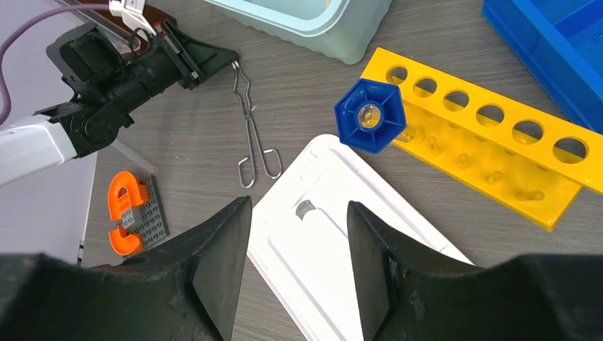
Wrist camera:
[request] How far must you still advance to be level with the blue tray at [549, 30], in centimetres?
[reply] Something like 18 cm.
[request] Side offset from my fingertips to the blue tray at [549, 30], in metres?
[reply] Roughly 0.21 m to the right for the blue tray at [549, 30].
